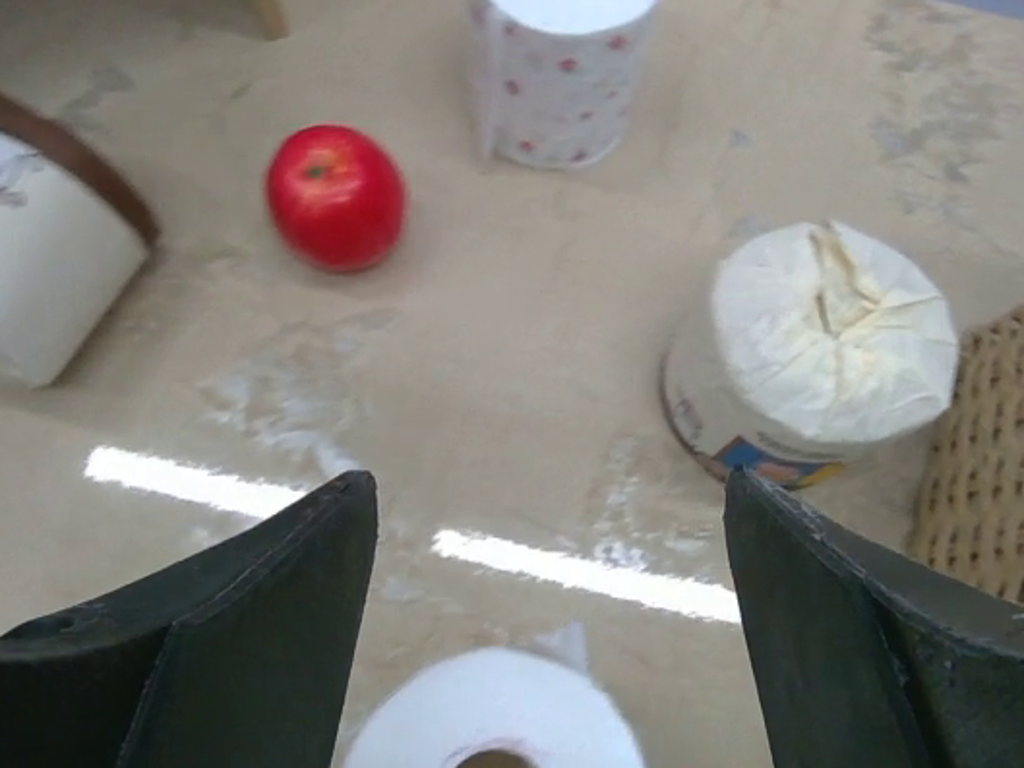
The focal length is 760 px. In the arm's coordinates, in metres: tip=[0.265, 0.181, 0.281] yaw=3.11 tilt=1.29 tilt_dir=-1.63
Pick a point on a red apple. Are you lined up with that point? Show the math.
Red apple: pixel (335, 190)
Going straight down, the gripper lands at: (508, 633)
Gap right in the image: about -0.097 m
Gap up in the image: about 0.213 m
Image right, in the arm's axes = (cos(yaw), sin(yaw)) = (cos(3.11), sin(3.11)) = (-1.000, 0.032)
Image up, in the arm's axes = (-sin(yaw), cos(yaw)) = (-0.032, -1.000)
Move = gap right * image right + gap up * image up = -0.097 * (-1.000, 0.032) + 0.213 * (-0.032, -1.000) = (0.090, -0.216) m
New position = tip + move = (0.265, 0.181) + (0.090, -0.216) = (0.355, -0.035) m
Distance to move = sqrt(0.090^2 + (-0.216)^2) = 0.234 m
Lined up (within 0.02 m)? 0.234 >= 0.02, so no
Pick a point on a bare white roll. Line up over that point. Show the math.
Bare white roll: pixel (515, 712)
Going straight down, the gripper lands at: (508, 633)
Gap right in the image: about 0.000 m
Gap up in the image: about -0.039 m
Image right, in the arm's axes = (cos(yaw), sin(yaw)) = (cos(3.11), sin(3.11)) = (-1.000, 0.032)
Image up, in the arm's axes = (-sin(yaw), cos(yaw)) = (-0.032, -1.000)
Move = gap right * image right + gap up * image up = 0.000 * (-1.000, 0.032) + (-0.039) * (-0.032, -1.000) = (0.001, 0.039) m
New position = tip + move = (0.265, 0.181) + (0.001, 0.039) = (0.266, 0.220) m
Distance to move = sqrt(0.001^2 + 0.039^2) = 0.039 m
Lined up before the move (within 0.02 m)? 0.039 >= 0.02, so no
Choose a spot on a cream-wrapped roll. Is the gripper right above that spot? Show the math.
Cream-wrapped roll: pixel (813, 354)
Going straight down, the gripper lands at: (508, 633)
Gap right in the image: about 0.126 m
Gap up in the image: about 0.103 m
Image right, in the arm's axes = (cos(yaw), sin(yaw)) = (cos(3.11), sin(3.11)) = (-1.000, 0.032)
Image up, in the arm's axes = (-sin(yaw), cos(yaw)) = (-0.032, -1.000)
Move = gap right * image right + gap up * image up = 0.126 * (-1.000, 0.032) + 0.103 * (-0.032, -1.000) = (-0.129, -0.099) m
New position = tip + move = (0.265, 0.181) + (-0.129, -0.099) = (0.136, 0.082) m
Distance to move = sqrt((-0.129)^2 + (-0.099)^2) = 0.163 m
Lined up (within 0.02 m)? 0.163 >= 0.02, so no
